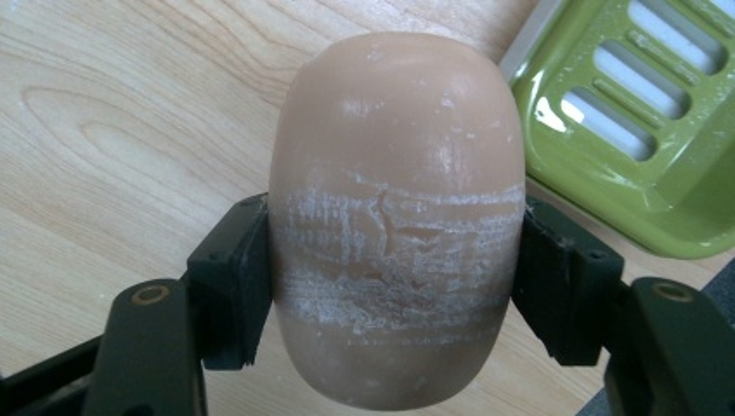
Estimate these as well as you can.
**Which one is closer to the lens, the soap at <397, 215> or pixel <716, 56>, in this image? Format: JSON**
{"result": "soap at <397, 215>"}

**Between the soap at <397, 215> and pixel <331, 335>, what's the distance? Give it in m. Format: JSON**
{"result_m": 0.029}

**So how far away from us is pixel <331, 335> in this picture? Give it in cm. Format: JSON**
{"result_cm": 7.6}

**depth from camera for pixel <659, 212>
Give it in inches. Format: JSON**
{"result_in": 5.4}

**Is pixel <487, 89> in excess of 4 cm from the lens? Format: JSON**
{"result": true}

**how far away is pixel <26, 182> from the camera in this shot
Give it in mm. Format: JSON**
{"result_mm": 146}

